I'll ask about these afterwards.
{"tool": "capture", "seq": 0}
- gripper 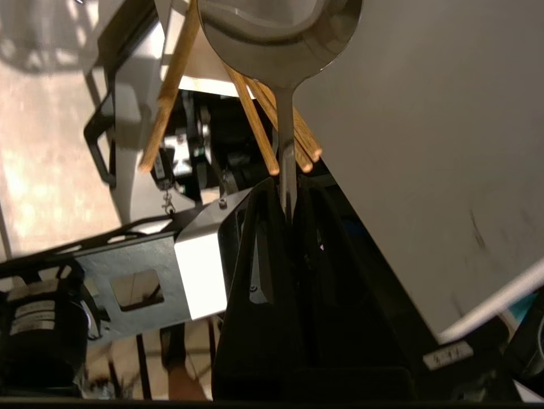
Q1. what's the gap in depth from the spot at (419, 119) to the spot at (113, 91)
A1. ~395 millimetres.

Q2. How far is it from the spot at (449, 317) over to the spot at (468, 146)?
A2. ~91 millimetres.

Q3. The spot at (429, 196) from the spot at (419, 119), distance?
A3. ~45 millimetres.

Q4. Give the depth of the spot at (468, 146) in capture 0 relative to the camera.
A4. ~192 millimetres.

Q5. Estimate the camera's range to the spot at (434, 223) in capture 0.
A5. ~210 millimetres.

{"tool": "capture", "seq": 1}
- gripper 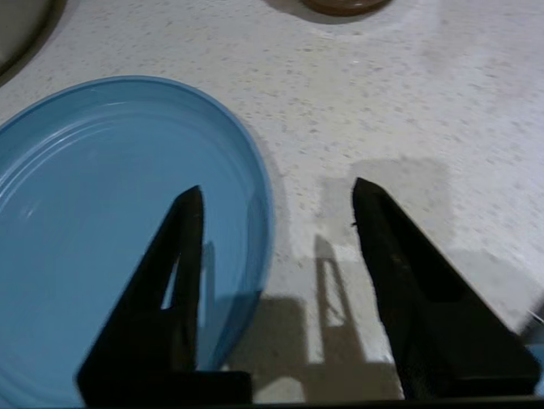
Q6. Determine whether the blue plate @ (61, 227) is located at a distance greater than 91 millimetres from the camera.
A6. Yes.

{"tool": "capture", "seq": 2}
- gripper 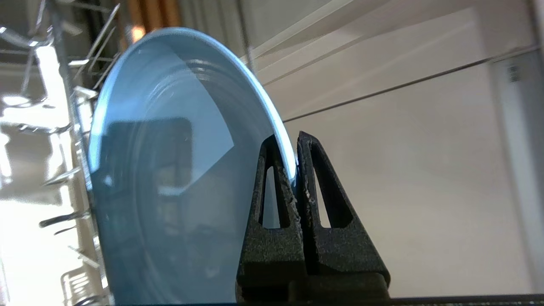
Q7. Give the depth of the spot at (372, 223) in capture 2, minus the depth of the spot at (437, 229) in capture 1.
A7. 137 millimetres.

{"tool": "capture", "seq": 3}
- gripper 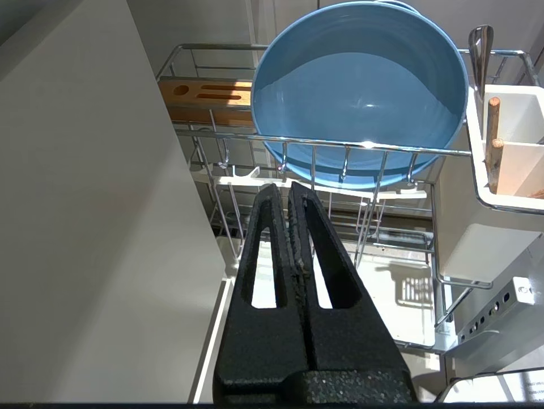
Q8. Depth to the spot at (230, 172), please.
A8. ~474 millimetres.

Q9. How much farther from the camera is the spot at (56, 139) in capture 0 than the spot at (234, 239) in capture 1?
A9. 676 millimetres.

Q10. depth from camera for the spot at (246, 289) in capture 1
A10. ~185 millimetres.

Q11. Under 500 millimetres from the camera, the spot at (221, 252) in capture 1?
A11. Yes.

